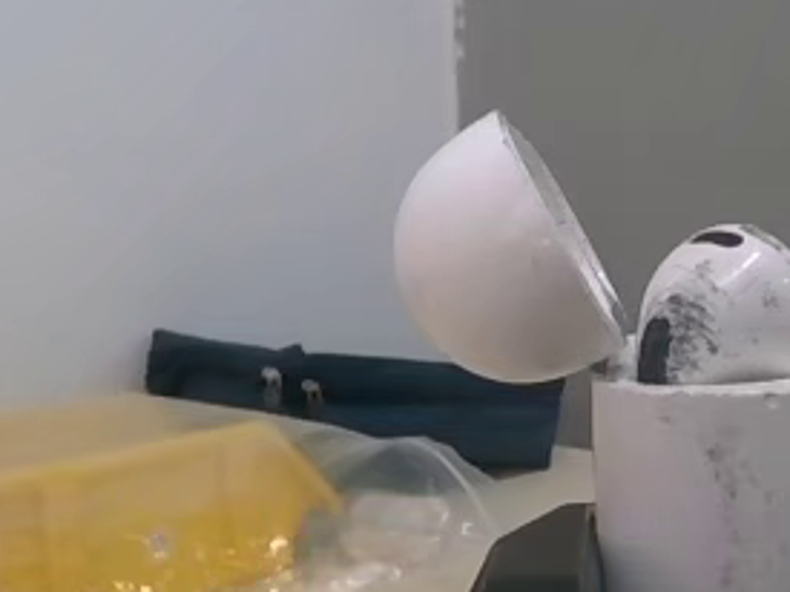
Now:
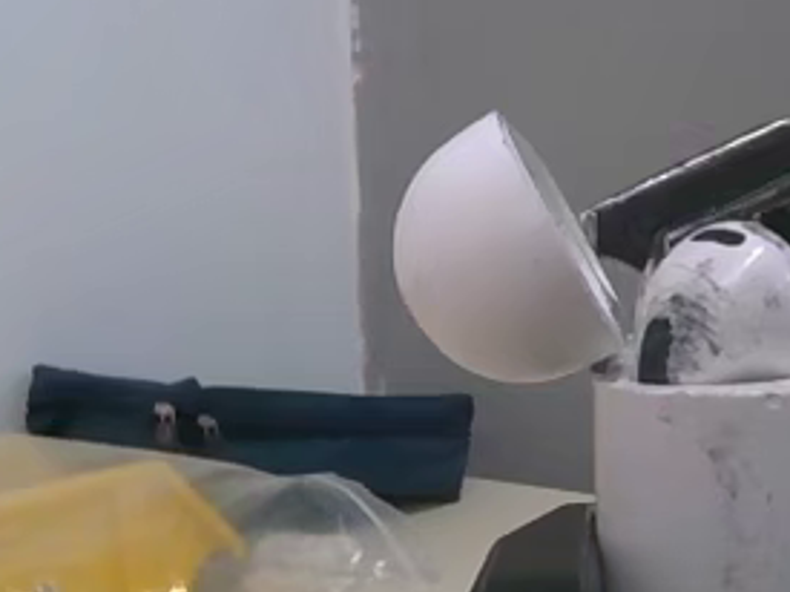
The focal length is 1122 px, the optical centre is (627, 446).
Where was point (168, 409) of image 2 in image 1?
[274, 374]
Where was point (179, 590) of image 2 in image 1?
[280, 542]
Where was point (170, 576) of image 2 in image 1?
[273, 528]
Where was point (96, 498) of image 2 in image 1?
[207, 454]
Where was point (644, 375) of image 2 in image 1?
on the gripper
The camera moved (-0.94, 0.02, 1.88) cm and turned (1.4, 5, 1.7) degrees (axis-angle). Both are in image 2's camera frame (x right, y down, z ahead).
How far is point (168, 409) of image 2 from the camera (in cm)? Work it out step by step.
Match in image 1: (274, 374)
Lens distortion: small
Corrected for the turn = (274, 374) rotated by (-1.4, -5, -1.7) degrees = (162, 412)
Disparity in x = 162 - 168 = -6 px, too small to triangulate
Estimated depth: about 67.5 cm
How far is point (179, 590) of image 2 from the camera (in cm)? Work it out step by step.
Match in image 1: (280, 542)
Lens distortion: small
Corrected for the turn = (280, 542) rotated by (-1.4, -5, -1.7) degrees = (172, 585)
Disparity in x = 172 - 179 = -7 px, too small to triangulate
Estimated depth: about 49.2 cm
